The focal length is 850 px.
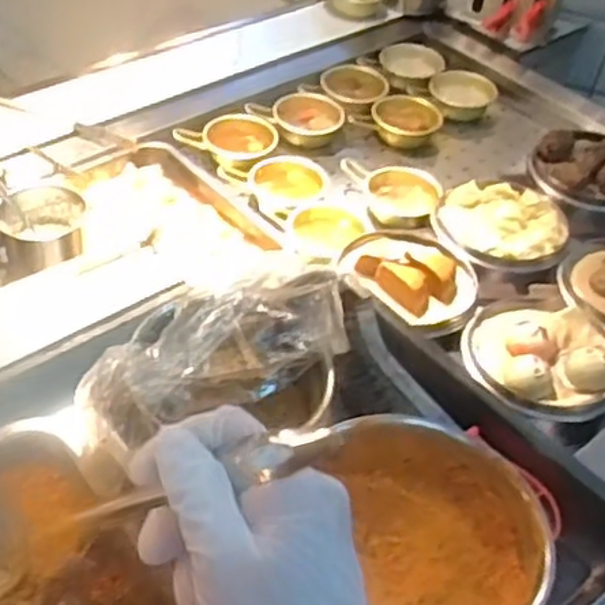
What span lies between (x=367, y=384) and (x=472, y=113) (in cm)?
88.3

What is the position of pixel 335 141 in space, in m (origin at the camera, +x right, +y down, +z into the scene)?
(0.052, -0.260, 1.379)

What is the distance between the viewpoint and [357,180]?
4.178 feet

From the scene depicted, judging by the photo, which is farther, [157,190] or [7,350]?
[157,190]

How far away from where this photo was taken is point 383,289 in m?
1.046

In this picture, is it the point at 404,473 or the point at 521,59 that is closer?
the point at 404,473

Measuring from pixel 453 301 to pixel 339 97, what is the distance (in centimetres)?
46.6

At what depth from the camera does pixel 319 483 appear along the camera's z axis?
31.0 cm

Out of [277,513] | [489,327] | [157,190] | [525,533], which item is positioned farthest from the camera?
[157,190]

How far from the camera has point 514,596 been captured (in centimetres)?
48.6

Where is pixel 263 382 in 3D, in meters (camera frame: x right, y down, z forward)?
(-0.027, 0.054, 0.567)

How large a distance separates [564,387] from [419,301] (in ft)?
0.637

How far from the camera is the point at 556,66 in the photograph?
1.665 m

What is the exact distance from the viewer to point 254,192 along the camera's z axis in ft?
4.087

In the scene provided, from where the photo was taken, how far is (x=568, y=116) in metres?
1.453

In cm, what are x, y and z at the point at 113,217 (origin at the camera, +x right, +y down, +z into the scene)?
(-27.3, -12.2, 120.9)

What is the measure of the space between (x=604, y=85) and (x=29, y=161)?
3.533ft

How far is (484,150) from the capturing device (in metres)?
1.354

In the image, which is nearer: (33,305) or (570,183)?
(33,305)

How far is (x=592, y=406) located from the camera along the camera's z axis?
984 millimetres

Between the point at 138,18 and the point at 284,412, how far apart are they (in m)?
1.615

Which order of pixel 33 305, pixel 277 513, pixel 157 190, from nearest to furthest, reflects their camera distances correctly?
pixel 277 513 < pixel 33 305 < pixel 157 190

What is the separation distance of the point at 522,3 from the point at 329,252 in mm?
642
